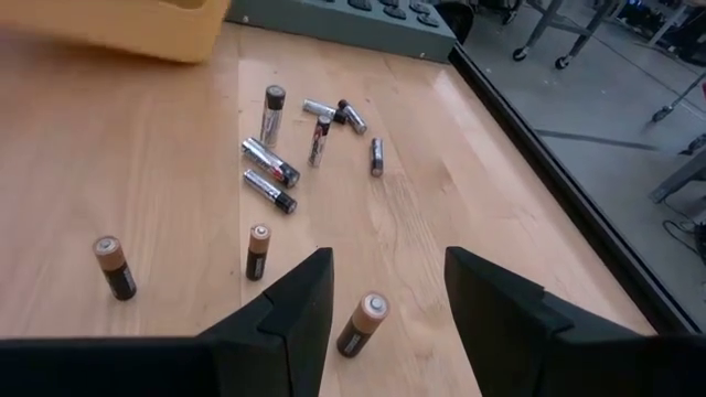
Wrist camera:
the copper-topped battery near (362, 323) camera depth ... 0.17 meters
depth of the surface at (552, 72) ... 3.31 meters
true distance the copper-topped battery near (362, 323) to the surface at (392, 189) ... 0.15 meters
the surface at (491, 19) observed depth ... 3.88 meters
depth of the surface at (392, 189) ... 0.30 meters
the surface at (81, 205) or the surface at (470, 243) nearer camera ... The surface at (81, 205)
the surface at (423, 336) vs the surface at (578, 188) nearer ... The surface at (423, 336)
distance the surface at (423, 336) to the surface at (81, 205) ... 0.22 meters
